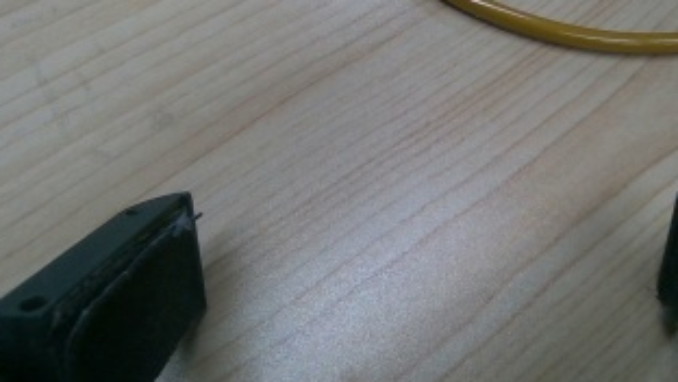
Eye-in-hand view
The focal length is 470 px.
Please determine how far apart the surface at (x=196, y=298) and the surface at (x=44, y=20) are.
10.3 centimeters
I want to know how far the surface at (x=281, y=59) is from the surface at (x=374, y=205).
5.0 centimeters
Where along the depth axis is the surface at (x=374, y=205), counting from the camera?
10.9 centimeters
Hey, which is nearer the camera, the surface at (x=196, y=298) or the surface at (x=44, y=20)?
the surface at (x=196, y=298)
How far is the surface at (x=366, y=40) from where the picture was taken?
13.0 centimeters
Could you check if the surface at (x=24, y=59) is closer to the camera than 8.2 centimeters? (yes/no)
no
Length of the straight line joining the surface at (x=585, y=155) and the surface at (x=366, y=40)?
6.5 centimeters
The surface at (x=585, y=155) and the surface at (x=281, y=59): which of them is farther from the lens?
the surface at (x=281, y=59)
